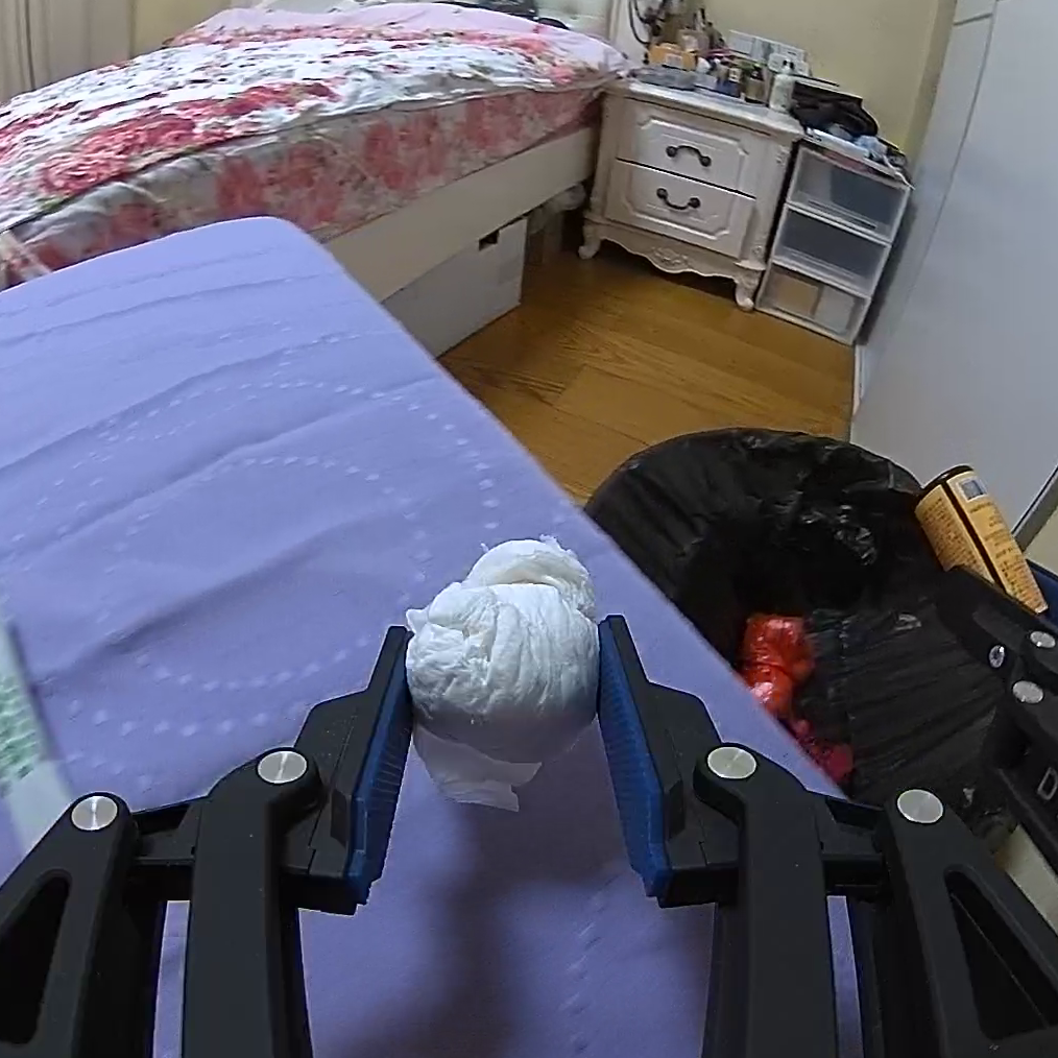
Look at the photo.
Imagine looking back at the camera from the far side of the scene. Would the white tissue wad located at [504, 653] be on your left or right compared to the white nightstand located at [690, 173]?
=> right
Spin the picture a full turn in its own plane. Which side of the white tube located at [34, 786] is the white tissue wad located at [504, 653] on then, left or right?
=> right
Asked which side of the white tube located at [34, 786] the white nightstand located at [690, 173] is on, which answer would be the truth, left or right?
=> right
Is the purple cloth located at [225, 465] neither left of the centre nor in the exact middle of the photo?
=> no
